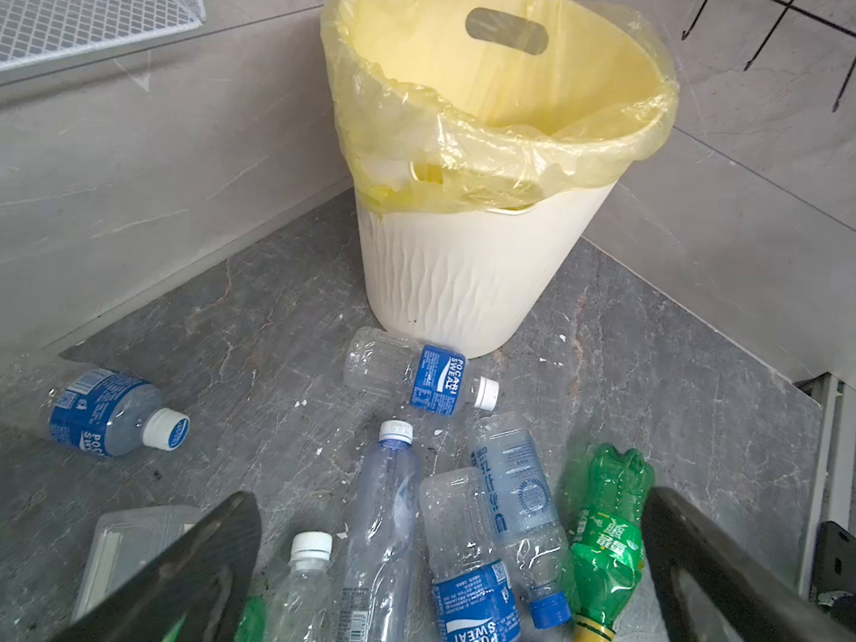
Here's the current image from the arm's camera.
Hey, if someone wanted to slide the green-printed label at (x=612, y=536) so it lines up with the gripper, would they push it right or left in the photo? left
which direction should the gripper slide sideways so it gets closer to the blue cap at (x=549, y=609)? right
